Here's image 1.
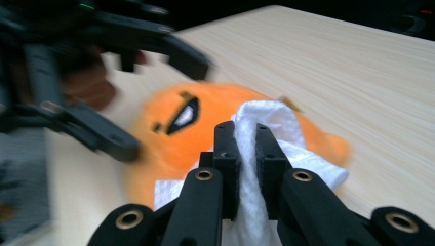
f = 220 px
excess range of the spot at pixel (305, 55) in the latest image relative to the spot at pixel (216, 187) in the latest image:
0.317m
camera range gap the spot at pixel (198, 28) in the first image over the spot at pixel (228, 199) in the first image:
0.456m
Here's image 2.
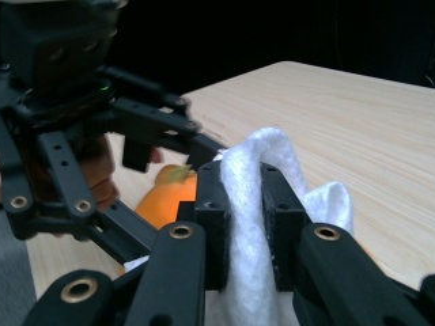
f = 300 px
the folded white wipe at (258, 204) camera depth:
0.086m
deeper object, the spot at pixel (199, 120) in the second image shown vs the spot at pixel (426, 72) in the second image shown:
the spot at pixel (426, 72) in the second image shown
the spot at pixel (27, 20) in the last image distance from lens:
0.116m
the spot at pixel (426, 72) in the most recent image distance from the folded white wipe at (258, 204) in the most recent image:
1.740m
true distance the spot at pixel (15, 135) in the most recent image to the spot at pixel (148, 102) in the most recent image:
0.075m
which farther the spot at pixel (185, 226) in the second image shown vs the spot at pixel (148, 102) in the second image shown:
the spot at pixel (148, 102) in the second image shown
